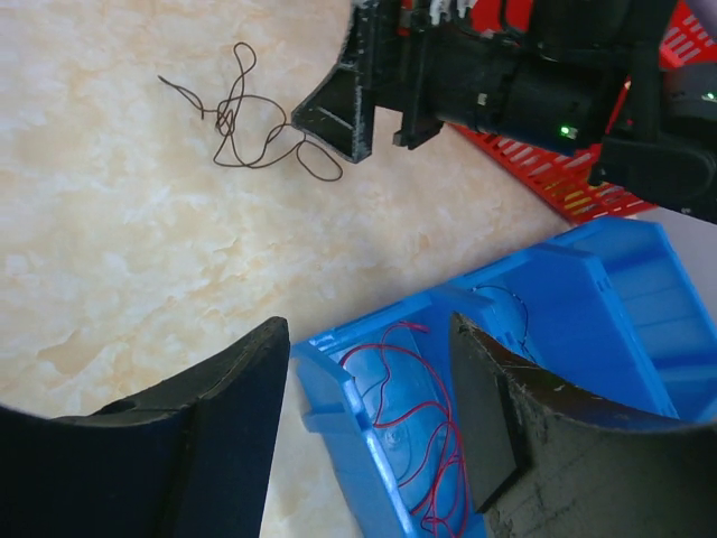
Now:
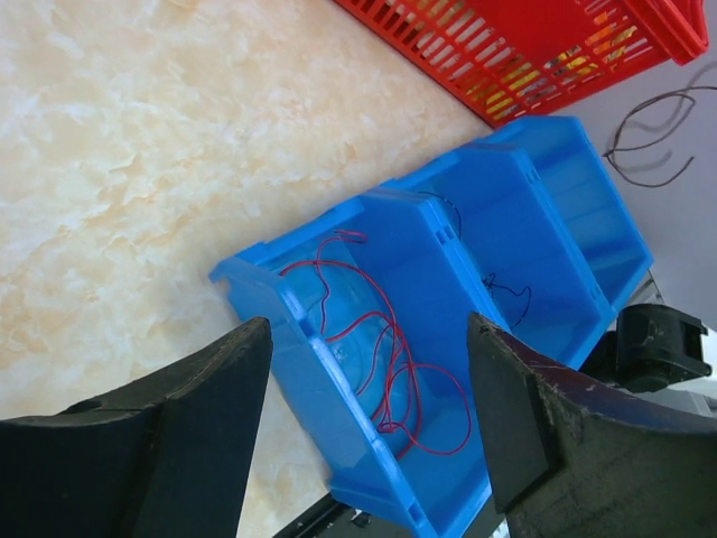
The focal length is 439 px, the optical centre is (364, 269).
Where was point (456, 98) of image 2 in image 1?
[534, 192]
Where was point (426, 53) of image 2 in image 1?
[506, 151]
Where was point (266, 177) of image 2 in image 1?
[344, 262]
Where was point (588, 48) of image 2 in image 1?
hidden
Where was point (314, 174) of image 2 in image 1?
[388, 261]
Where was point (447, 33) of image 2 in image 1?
hidden
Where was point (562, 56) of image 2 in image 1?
hidden
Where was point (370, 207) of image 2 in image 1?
[436, 303]
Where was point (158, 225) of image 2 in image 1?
[246, 301]
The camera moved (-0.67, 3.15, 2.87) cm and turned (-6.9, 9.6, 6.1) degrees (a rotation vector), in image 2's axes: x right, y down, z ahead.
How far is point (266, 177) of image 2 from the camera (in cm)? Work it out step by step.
In image 1: (344, 262)
Lens distortion: small
Without the rotation = (344, 262) rotated by (6.9, -9.6, -6.1) degrees = (265, 214)
Parallax in y = 214 − 177 = 37 px
Pixels from centre = 214 − 269 = -55 px
Depth = (focal length × move down − pixels from centre × move ahead) / parallax = (439 × 3.15 − (-55) × 2.87) / 37 = (1382.85 − (-157.85)) / 37 = 1540.7 / 37 = 41.6 cm
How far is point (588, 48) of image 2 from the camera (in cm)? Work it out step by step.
In image 1: hidden, so can't triangulate
Depth by eye ≈ 46.4 cm
